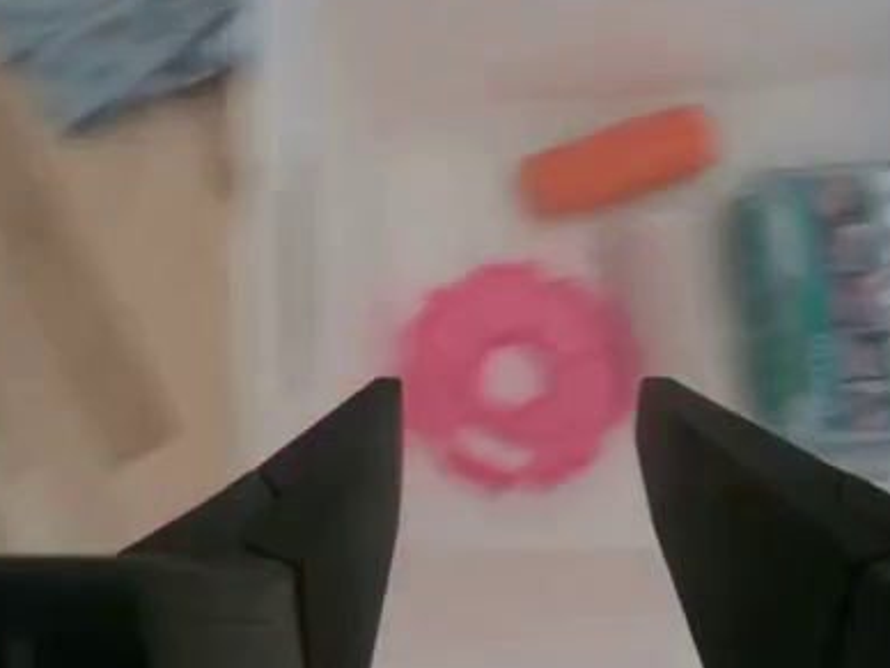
Find the distance between the orange cylinder and the camera. (in inches) Just the number. 16.4
How long is the orange cylinder physically? (in inches) Just the number. 4.4
Does the orange cylinder measure less than 4.1 in from side to side? Answer yes or no. Yes.
